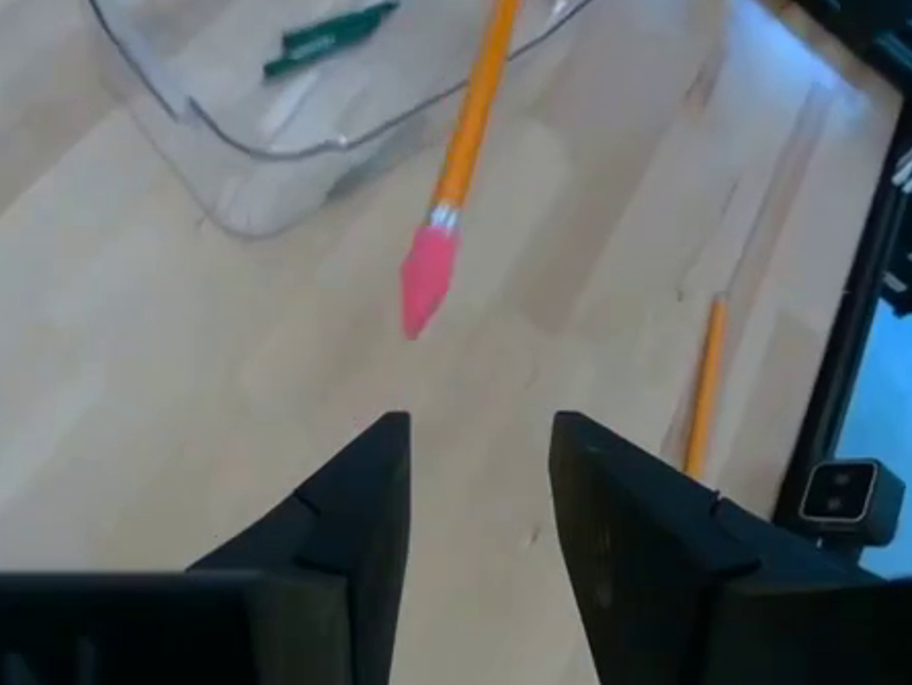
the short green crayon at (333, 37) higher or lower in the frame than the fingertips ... higher
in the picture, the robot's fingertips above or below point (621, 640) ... above
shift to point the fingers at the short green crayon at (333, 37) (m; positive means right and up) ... -0.066, 0.092
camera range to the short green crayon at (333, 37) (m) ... 0.415
